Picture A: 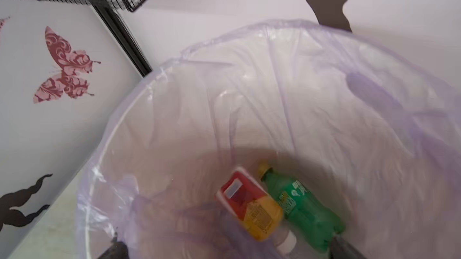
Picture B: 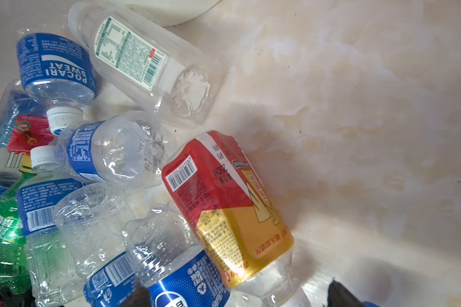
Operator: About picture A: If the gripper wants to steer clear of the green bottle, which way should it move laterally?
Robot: left
